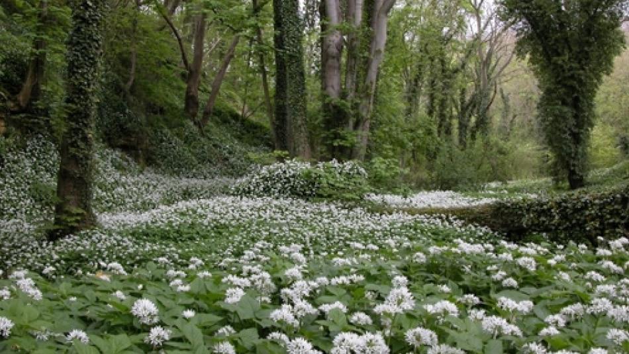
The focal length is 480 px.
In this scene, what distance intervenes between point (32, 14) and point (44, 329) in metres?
13.5

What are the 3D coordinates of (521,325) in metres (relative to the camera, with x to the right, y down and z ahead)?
(1.11, 0.79, 2.57)

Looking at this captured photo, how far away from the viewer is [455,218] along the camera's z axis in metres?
10.4

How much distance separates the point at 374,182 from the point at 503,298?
40.3 feet

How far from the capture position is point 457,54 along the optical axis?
3281 cm

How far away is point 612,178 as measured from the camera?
18.9m

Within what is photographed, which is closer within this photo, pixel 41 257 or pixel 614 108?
pixel 41 257

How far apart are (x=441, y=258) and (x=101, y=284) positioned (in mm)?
2703

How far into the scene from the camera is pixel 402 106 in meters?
22.3

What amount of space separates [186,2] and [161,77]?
12.6 ft

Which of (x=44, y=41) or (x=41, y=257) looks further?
(x=44, y=41)

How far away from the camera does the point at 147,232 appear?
342 inches

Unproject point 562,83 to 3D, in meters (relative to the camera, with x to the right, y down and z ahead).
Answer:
(9.58, -3.61, 18.53)

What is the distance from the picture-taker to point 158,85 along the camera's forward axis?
66.0ft

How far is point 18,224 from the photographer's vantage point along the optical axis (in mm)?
9328

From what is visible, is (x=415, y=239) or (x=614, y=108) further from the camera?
(x=614, y=108)

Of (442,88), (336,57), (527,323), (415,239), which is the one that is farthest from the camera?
(442,88)

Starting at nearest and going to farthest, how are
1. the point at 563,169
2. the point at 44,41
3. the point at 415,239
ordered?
1. the point at 415,239
2. the point at 44,41
3. the point at 563,169

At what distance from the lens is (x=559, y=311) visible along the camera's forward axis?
2893mm

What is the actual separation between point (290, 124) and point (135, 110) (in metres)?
7.62

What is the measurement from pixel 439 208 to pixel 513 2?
39.2 ft

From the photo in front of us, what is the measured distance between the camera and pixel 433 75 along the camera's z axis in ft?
103

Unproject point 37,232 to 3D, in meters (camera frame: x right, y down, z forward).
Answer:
(-4.90, 0.98, 8.48)
